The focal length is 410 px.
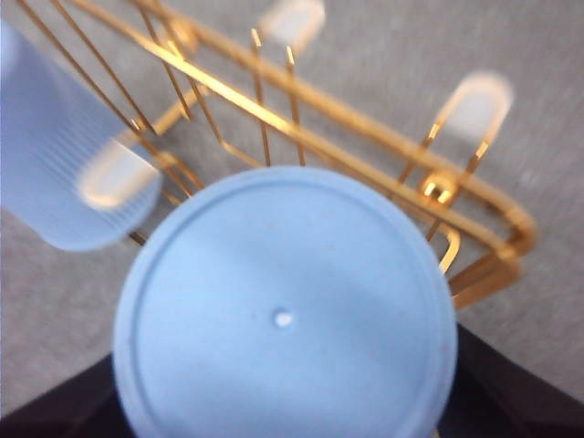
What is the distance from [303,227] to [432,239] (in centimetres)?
21.5

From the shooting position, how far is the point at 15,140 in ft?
0.552

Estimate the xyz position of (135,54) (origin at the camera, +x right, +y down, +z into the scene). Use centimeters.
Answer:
(-13.6, -13.5, 34.3)

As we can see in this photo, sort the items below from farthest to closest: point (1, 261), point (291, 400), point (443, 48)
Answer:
point (443, 48)
point (1, 261)
point (291, 400)

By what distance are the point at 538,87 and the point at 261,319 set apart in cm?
32.2

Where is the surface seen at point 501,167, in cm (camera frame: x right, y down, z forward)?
(14.0, -3.5, 28.8)

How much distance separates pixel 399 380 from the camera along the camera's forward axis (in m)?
0.068

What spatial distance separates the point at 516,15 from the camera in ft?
1.098

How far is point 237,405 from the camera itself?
0.217 feet

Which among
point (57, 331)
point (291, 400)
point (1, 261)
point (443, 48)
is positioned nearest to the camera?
point (291, 400)

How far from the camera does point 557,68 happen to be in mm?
313

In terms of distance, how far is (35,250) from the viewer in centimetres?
28.7

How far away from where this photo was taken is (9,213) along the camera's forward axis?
0.299m

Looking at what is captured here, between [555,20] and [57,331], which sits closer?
[57,331]

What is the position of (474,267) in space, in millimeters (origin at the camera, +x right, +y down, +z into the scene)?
(58, 17, 139)

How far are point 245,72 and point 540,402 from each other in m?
0.313

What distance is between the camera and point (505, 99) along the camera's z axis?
1.005ft

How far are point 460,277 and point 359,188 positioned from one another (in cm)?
8.9

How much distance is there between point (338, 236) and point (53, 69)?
173 mm

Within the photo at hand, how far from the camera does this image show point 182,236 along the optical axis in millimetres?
76

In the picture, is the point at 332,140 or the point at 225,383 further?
the point at 332,140

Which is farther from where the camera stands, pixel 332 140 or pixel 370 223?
pixel 332 140
